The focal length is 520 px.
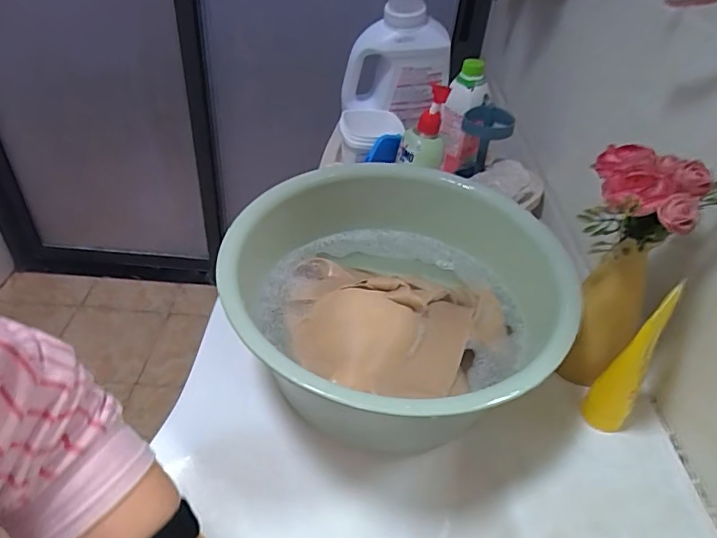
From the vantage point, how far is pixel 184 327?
173.2 centimetres

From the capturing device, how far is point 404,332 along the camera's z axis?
48.1cm

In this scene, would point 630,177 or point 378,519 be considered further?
point 378,519

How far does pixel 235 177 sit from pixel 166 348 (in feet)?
2.030

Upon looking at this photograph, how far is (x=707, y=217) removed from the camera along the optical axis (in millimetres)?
445

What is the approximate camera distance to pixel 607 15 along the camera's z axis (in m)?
0.679

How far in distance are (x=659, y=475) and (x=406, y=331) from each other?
0.248m

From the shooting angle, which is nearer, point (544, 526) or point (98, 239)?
point (544, 526)

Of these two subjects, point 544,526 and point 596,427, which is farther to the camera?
point 596,427

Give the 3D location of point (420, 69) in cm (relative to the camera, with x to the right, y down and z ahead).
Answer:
(9.4, -30.5, 79.6)

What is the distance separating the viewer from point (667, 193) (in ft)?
1.238

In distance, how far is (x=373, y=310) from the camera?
490 millimetres

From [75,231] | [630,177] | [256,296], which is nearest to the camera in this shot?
[630,177]

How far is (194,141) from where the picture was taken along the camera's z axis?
172.0 cm

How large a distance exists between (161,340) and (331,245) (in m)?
1.324

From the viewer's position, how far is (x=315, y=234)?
0.582 m

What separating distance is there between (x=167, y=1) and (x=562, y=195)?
1.087 meters

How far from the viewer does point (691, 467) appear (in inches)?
17.95

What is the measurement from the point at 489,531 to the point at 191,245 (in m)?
1.725

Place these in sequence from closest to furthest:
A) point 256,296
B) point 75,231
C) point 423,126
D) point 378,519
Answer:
point 378,519, point 256,296, point 423,126, point 75,231

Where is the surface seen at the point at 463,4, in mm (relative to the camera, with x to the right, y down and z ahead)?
(236, -594, 1172)

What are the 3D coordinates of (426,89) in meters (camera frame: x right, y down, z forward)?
(0.108, -0.285, 0.829)
